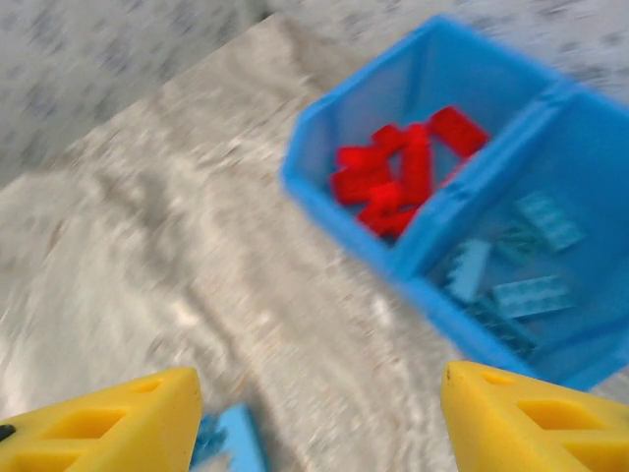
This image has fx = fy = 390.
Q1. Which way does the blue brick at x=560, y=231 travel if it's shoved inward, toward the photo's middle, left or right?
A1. left

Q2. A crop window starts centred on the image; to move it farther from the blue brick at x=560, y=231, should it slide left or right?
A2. left

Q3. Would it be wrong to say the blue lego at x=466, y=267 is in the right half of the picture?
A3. no

